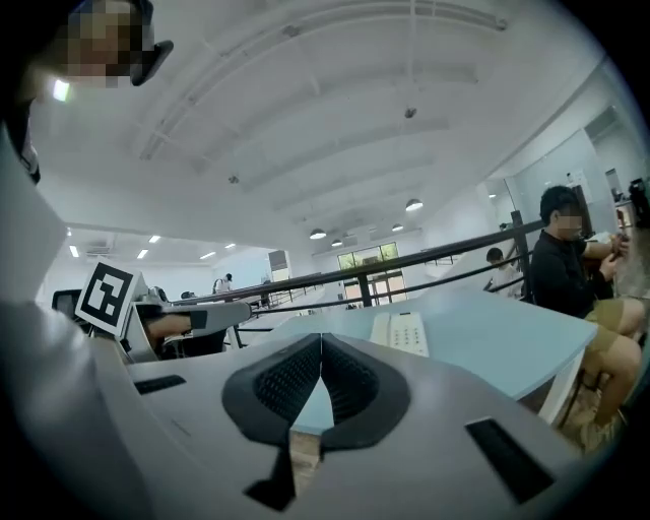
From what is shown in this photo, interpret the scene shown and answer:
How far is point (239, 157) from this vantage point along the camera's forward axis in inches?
104.45

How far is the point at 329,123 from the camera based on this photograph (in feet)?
7.89

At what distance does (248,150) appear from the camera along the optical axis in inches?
100.84

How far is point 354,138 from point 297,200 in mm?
2681

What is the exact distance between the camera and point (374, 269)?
1041mm

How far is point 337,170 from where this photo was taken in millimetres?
3924

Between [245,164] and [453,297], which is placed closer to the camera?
[453,297]

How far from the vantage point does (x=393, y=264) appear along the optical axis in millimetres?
1001

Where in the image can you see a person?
[563, 273]

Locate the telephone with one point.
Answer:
(403, 333)

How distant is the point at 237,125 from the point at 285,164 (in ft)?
4.96

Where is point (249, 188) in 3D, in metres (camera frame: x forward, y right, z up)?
(3.765, -2.079, 1.915)

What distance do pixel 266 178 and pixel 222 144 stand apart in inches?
58.23

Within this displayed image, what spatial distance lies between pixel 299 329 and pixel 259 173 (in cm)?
381.7

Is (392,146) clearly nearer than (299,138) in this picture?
No

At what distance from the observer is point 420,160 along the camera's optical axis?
361.2 cm

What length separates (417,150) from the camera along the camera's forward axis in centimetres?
323.2

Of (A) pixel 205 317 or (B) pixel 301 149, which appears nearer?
(A) pixel 205 317

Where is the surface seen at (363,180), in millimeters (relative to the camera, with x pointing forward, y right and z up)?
(4395, 1178, 2412)
